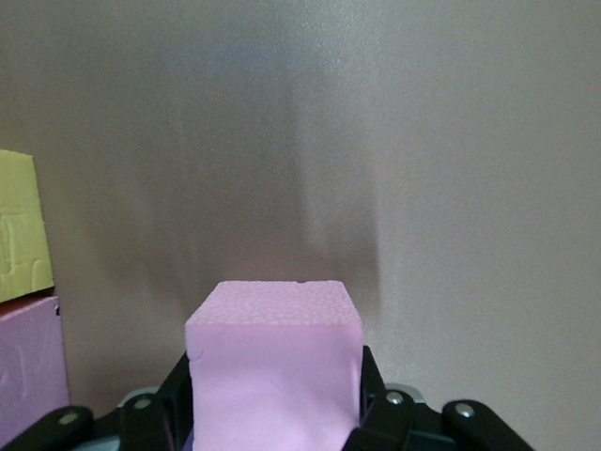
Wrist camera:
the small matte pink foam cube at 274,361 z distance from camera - 12 centimetres
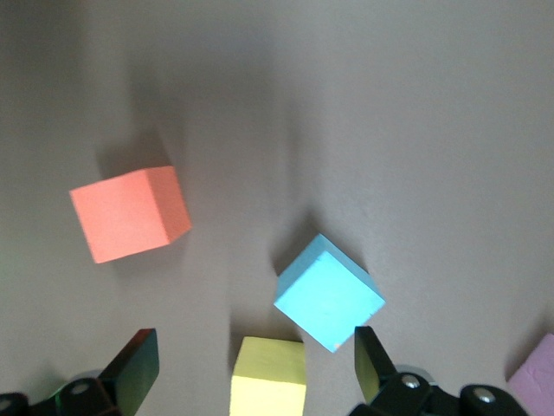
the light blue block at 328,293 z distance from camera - 25 centimetres
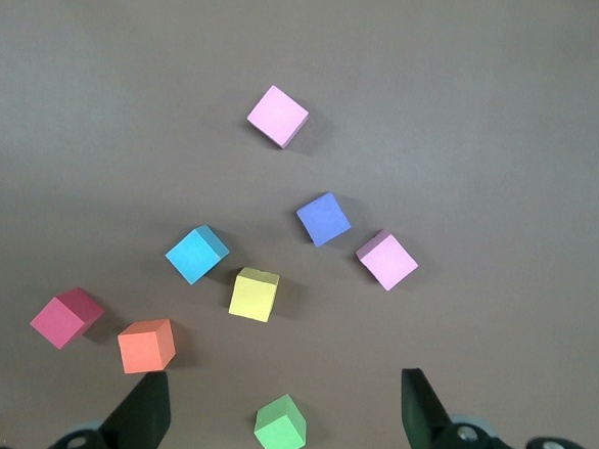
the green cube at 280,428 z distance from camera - 61 centimetres
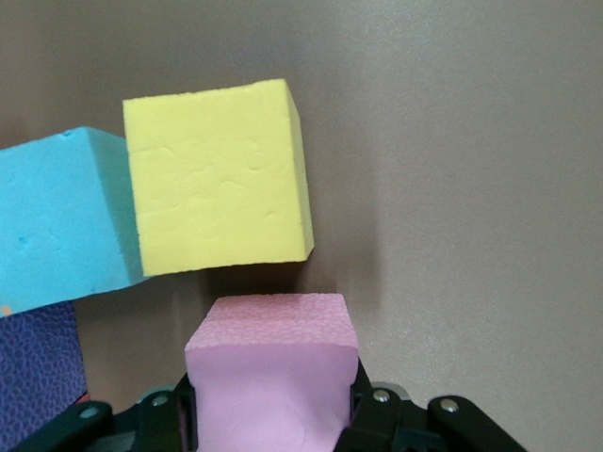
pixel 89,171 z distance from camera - 13 centimetres
